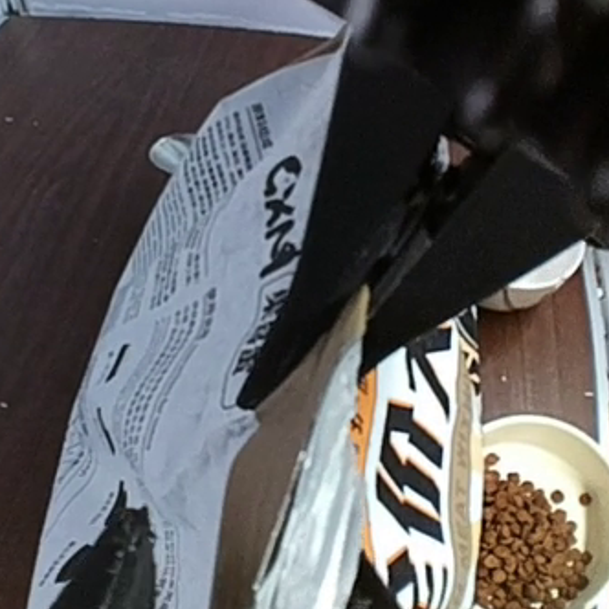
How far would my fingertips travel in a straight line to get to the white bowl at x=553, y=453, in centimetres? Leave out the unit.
32

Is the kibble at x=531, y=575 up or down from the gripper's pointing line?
down

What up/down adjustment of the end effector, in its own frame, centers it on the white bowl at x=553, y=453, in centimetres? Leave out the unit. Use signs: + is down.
18

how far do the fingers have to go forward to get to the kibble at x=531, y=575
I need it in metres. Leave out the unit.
0.10

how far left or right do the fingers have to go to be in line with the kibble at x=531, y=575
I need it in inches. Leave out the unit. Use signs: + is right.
7

